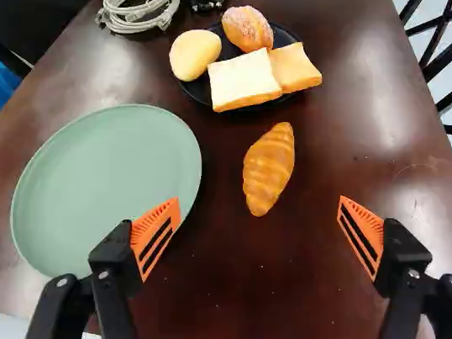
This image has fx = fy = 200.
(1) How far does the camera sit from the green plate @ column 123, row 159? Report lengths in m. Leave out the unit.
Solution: 0.304
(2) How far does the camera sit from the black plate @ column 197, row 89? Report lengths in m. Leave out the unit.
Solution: 0.360
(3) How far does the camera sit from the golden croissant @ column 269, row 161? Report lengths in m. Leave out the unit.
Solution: 0.258
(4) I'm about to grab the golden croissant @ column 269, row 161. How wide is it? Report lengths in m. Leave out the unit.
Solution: 0.063
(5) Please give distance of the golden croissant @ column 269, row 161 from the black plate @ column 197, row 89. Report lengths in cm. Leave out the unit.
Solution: 20.3
